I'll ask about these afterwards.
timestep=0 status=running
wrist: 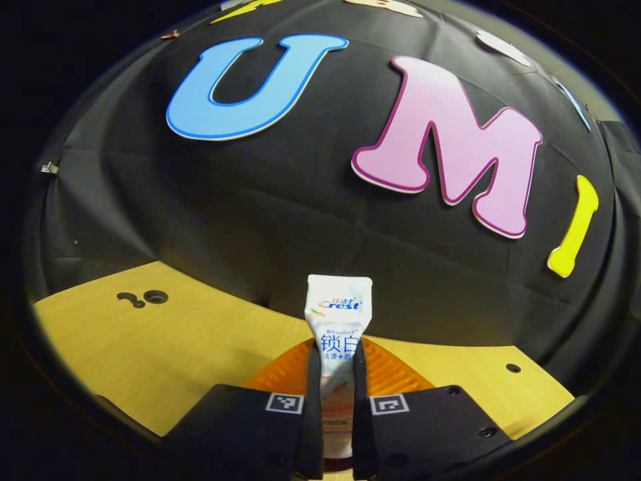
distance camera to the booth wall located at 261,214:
31 centimetres.
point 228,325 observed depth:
32 centimetres.
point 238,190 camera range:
31 centimetres.
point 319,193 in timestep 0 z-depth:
29 centimetres.
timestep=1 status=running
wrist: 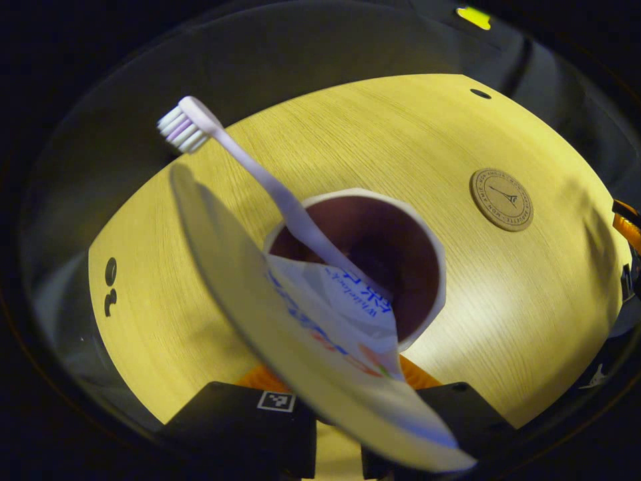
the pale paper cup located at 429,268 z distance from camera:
8 centimetres.
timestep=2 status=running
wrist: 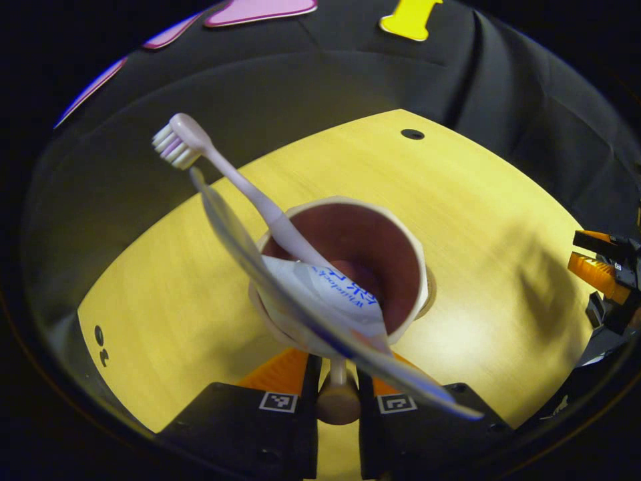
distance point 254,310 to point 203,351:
9 centimetres.
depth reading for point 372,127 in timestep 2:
41 centimetres.
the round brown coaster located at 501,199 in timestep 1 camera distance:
17 centimetres.
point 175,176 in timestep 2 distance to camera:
29 centimetres.
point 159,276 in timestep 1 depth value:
20 centimetres.
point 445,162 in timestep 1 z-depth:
20 centimetres.
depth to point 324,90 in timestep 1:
28 centimetres.
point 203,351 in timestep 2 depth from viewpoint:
20 centimetres.
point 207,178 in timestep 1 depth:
24 centimetres.
